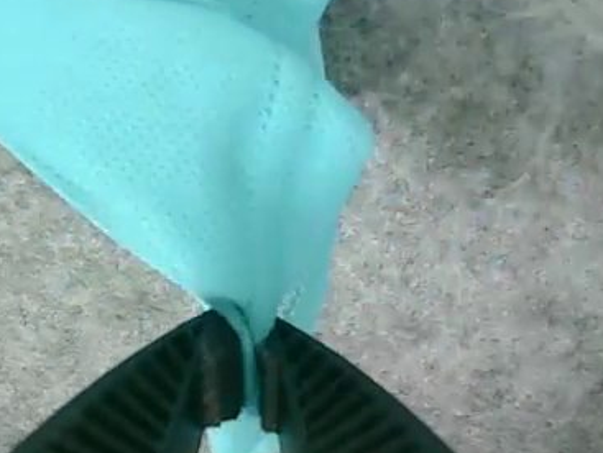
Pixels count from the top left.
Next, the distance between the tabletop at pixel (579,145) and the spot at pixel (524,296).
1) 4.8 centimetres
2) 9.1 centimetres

1

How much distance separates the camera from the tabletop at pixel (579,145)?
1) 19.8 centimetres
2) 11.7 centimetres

1

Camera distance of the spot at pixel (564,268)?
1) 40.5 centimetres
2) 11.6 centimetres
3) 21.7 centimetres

3

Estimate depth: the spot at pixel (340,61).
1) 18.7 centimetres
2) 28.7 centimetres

1

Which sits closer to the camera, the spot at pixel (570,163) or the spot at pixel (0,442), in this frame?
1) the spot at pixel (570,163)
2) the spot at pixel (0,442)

1

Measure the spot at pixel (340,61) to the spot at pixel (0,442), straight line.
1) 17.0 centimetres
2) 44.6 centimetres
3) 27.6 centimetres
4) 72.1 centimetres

1

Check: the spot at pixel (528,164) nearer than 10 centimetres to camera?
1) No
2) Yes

1

